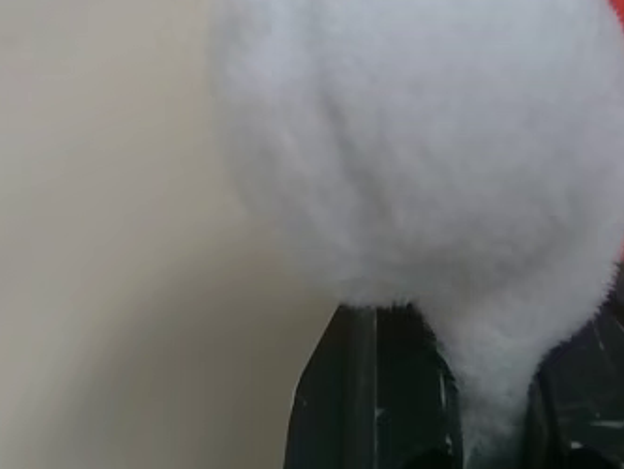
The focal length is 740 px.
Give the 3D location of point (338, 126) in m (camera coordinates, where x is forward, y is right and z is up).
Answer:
(0.058, 0.002, 0.009)

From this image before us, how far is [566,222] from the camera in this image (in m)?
0.06

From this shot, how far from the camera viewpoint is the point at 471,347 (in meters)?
0.06

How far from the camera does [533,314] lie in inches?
2.49

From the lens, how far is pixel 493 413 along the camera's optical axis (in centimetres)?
6.5

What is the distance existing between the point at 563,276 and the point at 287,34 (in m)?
0.03

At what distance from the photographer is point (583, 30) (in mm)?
58

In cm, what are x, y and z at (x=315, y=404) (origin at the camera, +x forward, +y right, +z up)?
(6.7, 0.0, -1.5)

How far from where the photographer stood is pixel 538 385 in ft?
0.21

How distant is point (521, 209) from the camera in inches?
2.31

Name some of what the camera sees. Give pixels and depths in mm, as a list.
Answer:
- white pom-pom (422, 139): 56 mm

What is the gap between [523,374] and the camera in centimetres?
6.4
